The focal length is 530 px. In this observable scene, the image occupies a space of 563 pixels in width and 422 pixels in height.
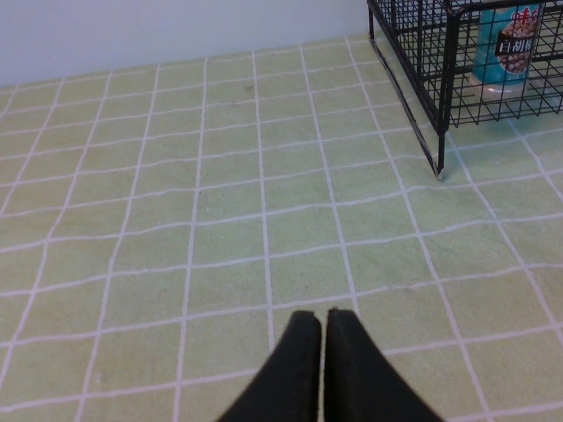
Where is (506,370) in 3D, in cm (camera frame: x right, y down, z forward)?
(10.8, 7.7, 24.9)

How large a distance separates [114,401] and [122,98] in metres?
0.320

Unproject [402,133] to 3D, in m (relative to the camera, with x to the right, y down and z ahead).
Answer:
(0.094, -0.060, 0.409)

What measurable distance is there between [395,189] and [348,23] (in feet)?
0.838

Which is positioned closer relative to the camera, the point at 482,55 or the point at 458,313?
the point at 458,313

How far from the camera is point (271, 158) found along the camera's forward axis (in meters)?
0.408

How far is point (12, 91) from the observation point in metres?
0.549

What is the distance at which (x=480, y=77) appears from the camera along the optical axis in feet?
1.300

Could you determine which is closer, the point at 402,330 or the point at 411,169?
the point at 402,330

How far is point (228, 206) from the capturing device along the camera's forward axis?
0.370 metres

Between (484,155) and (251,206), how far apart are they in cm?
17.0

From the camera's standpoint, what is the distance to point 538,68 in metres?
0.456

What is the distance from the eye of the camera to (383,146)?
39.9 cm

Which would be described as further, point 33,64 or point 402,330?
point 33,64

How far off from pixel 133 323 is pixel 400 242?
0.163 metres

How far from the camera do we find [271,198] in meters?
0.371

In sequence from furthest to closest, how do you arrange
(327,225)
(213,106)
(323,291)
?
1. (213,106)
2. (327,225)
3. (323,291)

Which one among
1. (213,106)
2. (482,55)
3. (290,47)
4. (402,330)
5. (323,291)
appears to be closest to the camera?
(402,330)

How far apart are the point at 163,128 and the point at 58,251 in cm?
14.9

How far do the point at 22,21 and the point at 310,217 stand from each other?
0.370 meters

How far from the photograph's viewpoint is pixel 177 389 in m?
0.267

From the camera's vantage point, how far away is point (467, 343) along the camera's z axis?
0.262m

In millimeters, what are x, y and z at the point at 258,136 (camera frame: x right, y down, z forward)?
(-18, -61, 433)
